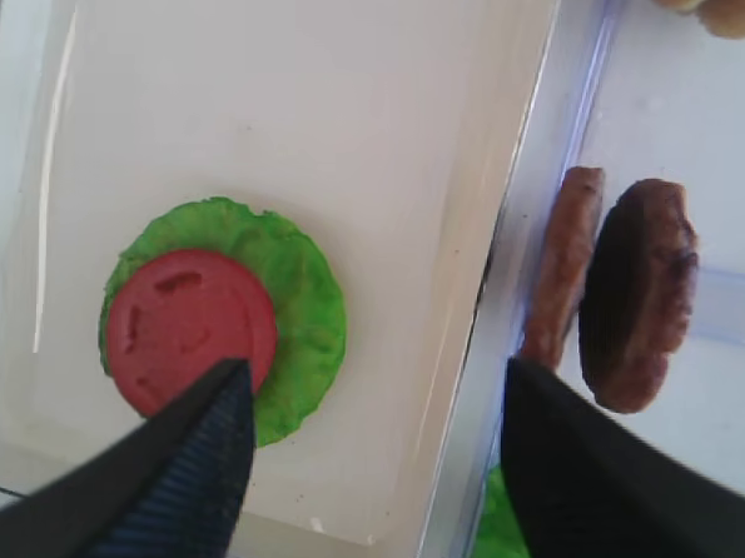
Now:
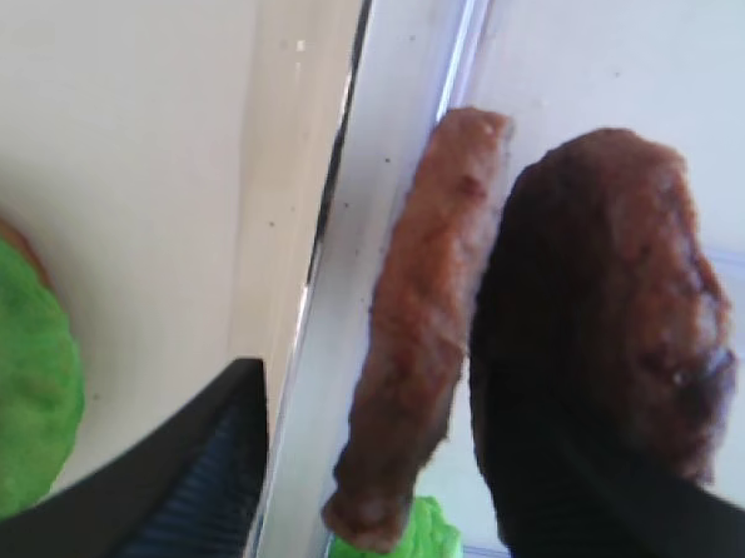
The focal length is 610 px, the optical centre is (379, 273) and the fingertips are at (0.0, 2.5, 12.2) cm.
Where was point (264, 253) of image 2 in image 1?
[452, 268]
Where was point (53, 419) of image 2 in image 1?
[326, 359]
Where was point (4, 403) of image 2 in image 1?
[298, 348]
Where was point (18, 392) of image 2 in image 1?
[307, 342]
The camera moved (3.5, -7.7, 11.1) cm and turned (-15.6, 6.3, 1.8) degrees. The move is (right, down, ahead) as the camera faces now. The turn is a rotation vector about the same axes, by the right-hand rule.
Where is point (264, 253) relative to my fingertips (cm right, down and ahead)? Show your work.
Same point in image 1: (452, 268)
Lens distortion: small
With the camera's turn undone = (452, 268) rotated by (15.6, -6.3, -1.8) degrees = (383, 96)
Disparity in y = 96 - 253 = -157 px
Pixels from centre = 96 - 273 = -177 px
Depth = (focal length × move down - pixels from centre × move ahead) / disparity = (610 × (-7.7) - (-177) × 11.1) / (-157) = (-4697 - (-1964.7)) / (-157) = -2732.3 / (-157) = 17.4 cm
Right of the camera = (x - centre x) × depth / focal length = (264 - 379) × 17.4 / 610 = -3.3 cm
Down from the camera = (y - centre y) × depth / focal length = (253 - 273) × 17.4 / 610 = -0.6 cm
From the fingertips = (right, down, depth) - fingertips = (-3.3, -0.6, 17.4) - (0.0, 2.5, 12.2) = (-3.3, -3.1, 5.2) cm
Is that point where the fingertips would close? no
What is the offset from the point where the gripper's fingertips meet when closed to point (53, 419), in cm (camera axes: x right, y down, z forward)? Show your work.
Same point in image 1: (326, 359)
Lens distortion: small
With the camera's turn undone = (326, 359) rotated by (15.6, -6.3, -1.8) degrees = (257, 195)
Disparity in y = 195 - 419 = -224 px
Pixels from centre = 195 - 273 = -78 px
Depth = (focal length × move down - pixels from centre × move ahead) / disparity = (610 × (-7.7) - (-78) × 11.1) / (-224) = (-4697 - (-865.8)) / (-224) = -3831.2 / (-224) = 17.1 cm
Right of the camera = (x - centre x) × depth / focal length = (53 - 379) × 17.1 / 610 = -9.1 cm
Down from the camera = (y - centre y) × depth / focal length = (419 - 273) × 17.1 / 610 = 4.1 cm
From the fingertips = (right, down, depth) - fingertips = (-9.1, 4.1, 17.1) - (0.0, 2.5, 12.2) = (-9.1, 1.6, 4.9) cm
Is that point where the fingertips would close? no
